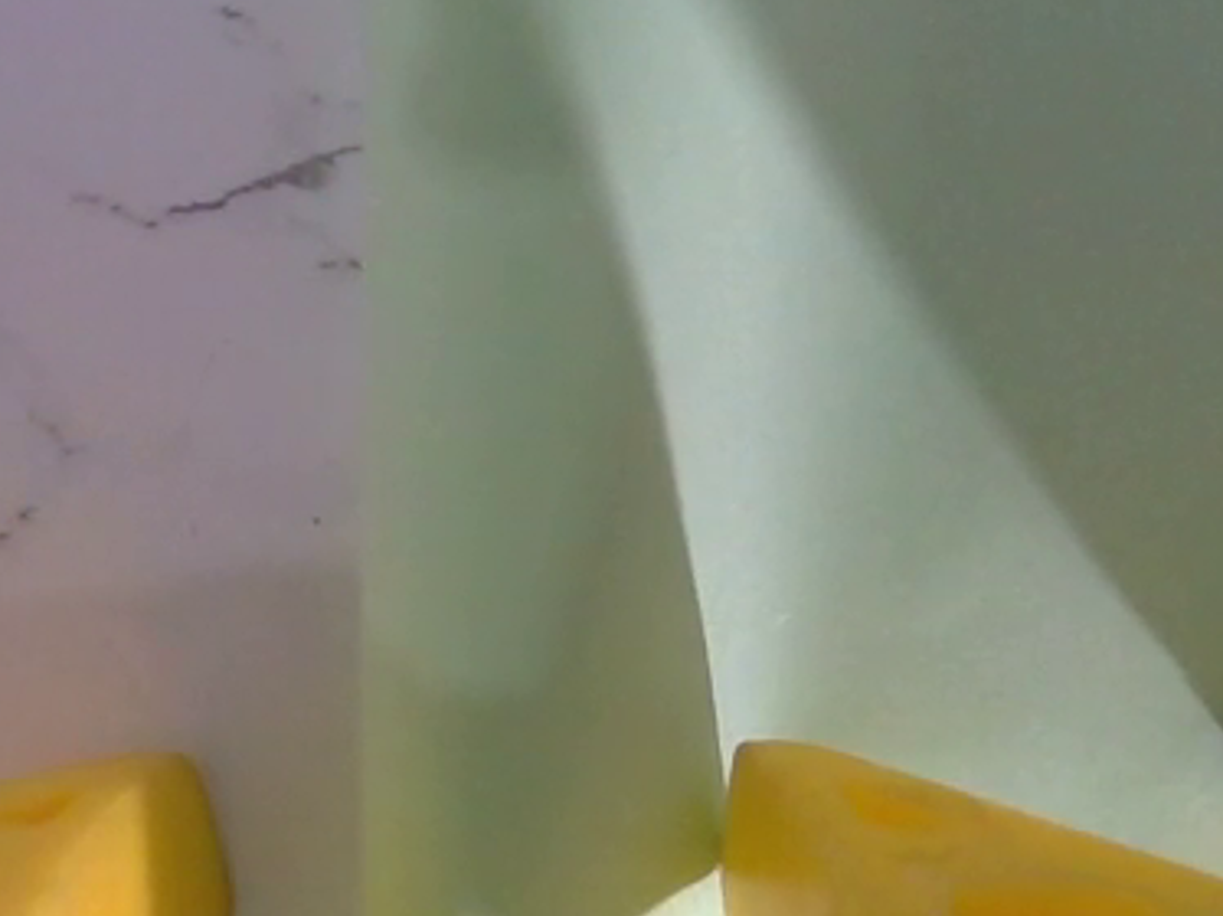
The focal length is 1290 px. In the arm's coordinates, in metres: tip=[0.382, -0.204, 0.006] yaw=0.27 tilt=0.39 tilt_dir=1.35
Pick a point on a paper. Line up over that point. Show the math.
Paper: at (868, 119)
Where the gripper would land: (453, 805)
Offset right in the image ≈ 0.028 m
Offset up in the image ≈ 0.050 m
Image right, in the arm's axes = (cos(yaw), sin(yaw)) = (cos(0.27), sin(0.27)) = (0.964, 0.267)
Image up, in the arm's axes = (-sin(yaw), cos(yaw)) = (-0.267, 0.964)
Move = offset right × image right + offset up × image up = 0.028 × (0.964, 0.267) + 0.050 × (-0.267, 0.964) = (0.014, 0.056) m
Goal = tip + move = (0.382, -0.204) + (0.014, 0.056) = (0.396, -0.148) m
Length of the move = √(0.014² + 0.056²) = 0.058 m
Lined up already (within 0.02 m)? 0.058 ≥ 0.02, so no
